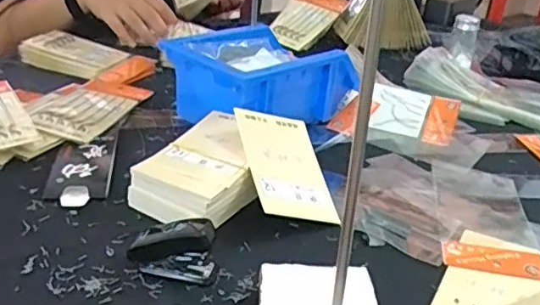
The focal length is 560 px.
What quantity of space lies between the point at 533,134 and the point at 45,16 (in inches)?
28.31

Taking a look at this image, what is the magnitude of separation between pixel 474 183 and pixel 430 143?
8.3 cm

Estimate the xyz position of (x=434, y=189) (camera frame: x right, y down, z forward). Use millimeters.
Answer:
(142, 32, 487)

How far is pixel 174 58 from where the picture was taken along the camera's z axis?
559 millimetres

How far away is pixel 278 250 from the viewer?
403 millimetres

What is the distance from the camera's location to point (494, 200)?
1.600 ft

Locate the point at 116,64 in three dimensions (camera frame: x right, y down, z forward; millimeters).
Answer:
(-189, -108, 695)

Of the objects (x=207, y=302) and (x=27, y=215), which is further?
(x=27, y=215)

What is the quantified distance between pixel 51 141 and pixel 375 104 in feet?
1.10

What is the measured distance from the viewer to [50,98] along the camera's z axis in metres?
0.58

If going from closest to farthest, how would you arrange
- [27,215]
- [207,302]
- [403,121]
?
[207,302] < [27,215] < [403,121]

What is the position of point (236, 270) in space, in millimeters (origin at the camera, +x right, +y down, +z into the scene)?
(-22, 79, 379)

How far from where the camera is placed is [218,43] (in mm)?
590

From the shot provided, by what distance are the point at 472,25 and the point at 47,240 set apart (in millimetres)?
594

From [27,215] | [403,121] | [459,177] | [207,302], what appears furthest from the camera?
[403,121]

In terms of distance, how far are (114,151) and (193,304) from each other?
20.5cm

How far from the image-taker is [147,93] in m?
0.62

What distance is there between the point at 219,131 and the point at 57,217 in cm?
14.6

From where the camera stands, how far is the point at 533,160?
55.2cm

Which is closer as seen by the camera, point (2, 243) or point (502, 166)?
point (2, 243)

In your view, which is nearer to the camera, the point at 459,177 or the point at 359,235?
the point at 359,235

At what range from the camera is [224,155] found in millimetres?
444

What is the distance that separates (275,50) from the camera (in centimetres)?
62.4
